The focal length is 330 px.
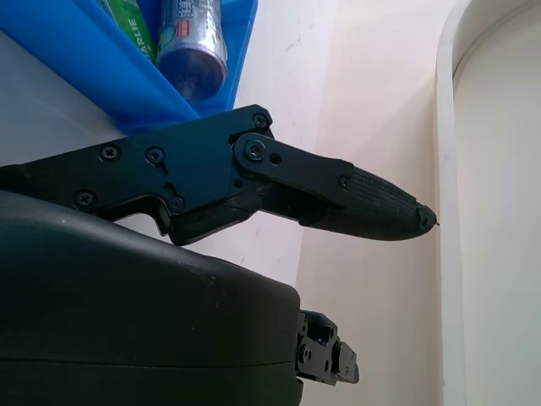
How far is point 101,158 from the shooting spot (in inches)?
2.87

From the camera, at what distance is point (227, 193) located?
0.081m

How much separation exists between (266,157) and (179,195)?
0.075 ft

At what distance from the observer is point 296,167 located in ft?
0.279

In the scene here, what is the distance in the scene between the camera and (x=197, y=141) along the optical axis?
0.266 feet

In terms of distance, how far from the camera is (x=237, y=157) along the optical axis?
0.081 meters

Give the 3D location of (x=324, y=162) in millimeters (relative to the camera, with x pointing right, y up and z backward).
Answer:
(12, 11, -88)

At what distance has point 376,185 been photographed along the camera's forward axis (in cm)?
9.4

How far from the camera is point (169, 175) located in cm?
7.7

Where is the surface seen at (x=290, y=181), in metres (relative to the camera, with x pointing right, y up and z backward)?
(0.003, 0.006, -0.083)

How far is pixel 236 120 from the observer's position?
86mm

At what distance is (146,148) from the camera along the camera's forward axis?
77 millimetres

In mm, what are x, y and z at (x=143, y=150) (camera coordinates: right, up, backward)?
(-31, 12, -76)
